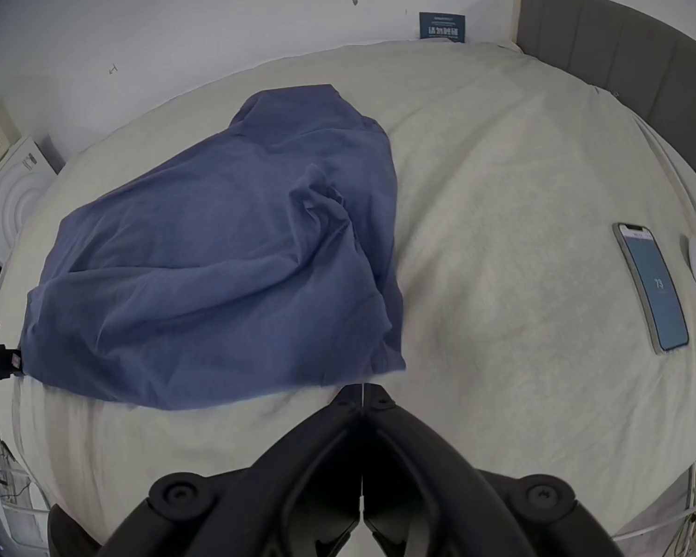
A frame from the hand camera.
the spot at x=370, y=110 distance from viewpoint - 12.5 inches
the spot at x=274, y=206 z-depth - 8.8 inches
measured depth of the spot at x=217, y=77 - 26.5 inches
